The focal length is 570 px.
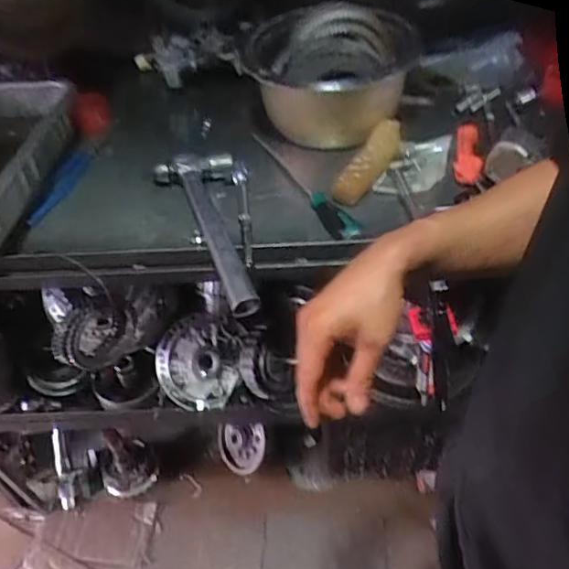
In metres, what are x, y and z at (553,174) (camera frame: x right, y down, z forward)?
(0.253, -0.104, 0.536)

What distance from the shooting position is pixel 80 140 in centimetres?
104.2

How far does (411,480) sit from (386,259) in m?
1.12

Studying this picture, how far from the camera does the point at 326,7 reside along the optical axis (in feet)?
3.61

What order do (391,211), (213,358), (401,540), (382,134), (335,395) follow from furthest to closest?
(401,540)
(213,358)
(382,134)
(391,211)
(335,395)

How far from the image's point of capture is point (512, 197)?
530 millimetres

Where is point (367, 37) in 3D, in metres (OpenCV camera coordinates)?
(0.157, -0.469, 1.079)

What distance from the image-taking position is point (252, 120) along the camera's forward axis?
112.2 cm

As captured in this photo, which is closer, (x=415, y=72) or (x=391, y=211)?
(x=391, y=211)

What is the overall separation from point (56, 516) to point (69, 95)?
101.8cm

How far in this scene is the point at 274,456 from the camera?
1.52m

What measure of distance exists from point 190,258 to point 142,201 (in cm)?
18.2

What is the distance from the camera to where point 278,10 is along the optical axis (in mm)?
1085

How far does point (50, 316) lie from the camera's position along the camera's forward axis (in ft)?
3.54

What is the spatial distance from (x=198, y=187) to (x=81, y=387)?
47.1 centimetres

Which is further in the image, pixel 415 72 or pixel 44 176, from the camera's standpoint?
pixel 415 72

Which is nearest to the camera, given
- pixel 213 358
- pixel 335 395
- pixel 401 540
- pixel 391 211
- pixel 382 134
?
pixel 335 395

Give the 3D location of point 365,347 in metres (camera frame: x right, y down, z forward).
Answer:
(0.067, 0.052, 0.474)

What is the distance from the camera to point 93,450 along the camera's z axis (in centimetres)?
150.6

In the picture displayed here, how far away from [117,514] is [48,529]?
16.8cm

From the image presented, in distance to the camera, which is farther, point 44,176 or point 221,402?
point 221,402

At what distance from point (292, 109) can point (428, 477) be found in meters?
0.99

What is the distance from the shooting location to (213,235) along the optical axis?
800mm
